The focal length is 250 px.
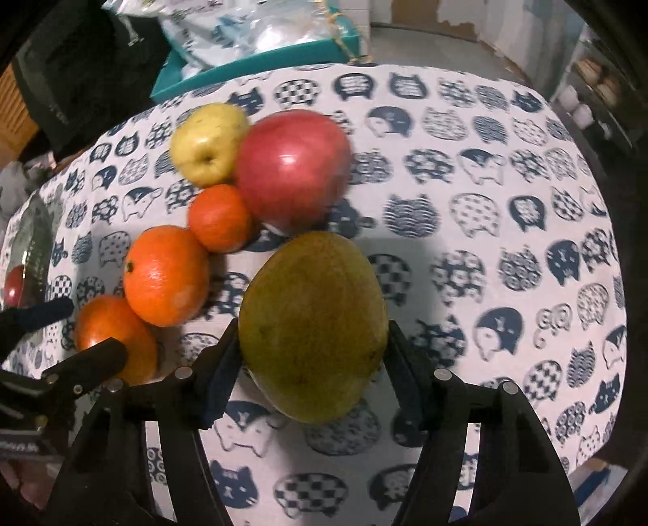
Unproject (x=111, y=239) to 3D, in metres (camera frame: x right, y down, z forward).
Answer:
(-0.191, -0.021, 0.180)

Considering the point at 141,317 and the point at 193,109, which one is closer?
the point at 141,317

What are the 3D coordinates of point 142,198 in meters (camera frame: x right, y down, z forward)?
(-0.160, -0.059, 0.190)

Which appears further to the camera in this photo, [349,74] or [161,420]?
[349,74]

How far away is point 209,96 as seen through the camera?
0.199 metres

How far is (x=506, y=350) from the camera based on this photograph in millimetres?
121

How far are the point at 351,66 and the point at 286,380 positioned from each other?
0.256 meters

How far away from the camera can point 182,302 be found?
0.414 ft

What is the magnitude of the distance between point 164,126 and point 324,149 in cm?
21.0

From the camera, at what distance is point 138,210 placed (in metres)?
0.186

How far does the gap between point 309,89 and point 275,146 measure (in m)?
0.130

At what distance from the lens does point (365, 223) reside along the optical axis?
16.4 centimetres

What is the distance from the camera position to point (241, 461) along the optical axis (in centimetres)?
11.3

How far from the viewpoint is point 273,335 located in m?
0.080

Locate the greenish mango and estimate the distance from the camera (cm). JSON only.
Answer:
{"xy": [314, 320], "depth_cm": 7.8}

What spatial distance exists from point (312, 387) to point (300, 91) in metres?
0.231

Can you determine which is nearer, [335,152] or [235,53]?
[335,152]

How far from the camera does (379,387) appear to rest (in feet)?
0.419
